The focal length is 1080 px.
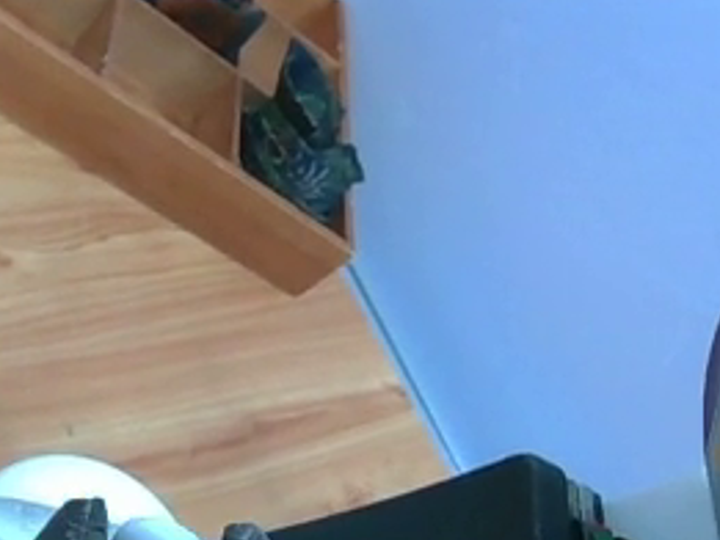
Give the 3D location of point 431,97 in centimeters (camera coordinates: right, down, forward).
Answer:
(4.5, -11.5, 77.0)

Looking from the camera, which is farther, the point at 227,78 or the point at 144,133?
the point at 227,78

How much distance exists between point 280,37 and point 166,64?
7.6 centimetres

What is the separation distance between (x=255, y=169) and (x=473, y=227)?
205 millimetres

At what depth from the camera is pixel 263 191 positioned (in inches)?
23.10

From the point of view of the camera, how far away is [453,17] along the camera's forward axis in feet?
2.489

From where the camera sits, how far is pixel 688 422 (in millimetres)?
691

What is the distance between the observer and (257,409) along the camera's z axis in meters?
0.564

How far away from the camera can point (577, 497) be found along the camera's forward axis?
21.7 centimetres

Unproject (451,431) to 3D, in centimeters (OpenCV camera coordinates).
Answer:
(6.3, 11.5, 77.7)

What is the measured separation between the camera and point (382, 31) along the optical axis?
31.05 inches

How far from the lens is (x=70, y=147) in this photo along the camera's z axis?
1.822 feet

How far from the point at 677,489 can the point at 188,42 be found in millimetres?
464

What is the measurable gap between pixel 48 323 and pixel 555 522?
33.5 cm

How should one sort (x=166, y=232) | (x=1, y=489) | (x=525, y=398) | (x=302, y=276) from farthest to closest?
(x=525, y=398) → (x=302, y=276) → (x=166, y=232) → (x=1, y=489)

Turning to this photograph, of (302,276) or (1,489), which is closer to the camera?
(1,489)

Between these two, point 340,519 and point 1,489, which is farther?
point 340,519

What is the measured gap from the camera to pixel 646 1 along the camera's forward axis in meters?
0.693

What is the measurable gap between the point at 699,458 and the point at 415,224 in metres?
0.242

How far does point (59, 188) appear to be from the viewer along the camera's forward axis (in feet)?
1.778

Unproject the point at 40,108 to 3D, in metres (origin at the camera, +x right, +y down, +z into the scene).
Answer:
(-0.161, -0.082, 0.537)

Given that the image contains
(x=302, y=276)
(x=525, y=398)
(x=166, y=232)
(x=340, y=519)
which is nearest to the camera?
(x=340, y=519)

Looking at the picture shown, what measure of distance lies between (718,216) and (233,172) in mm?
291
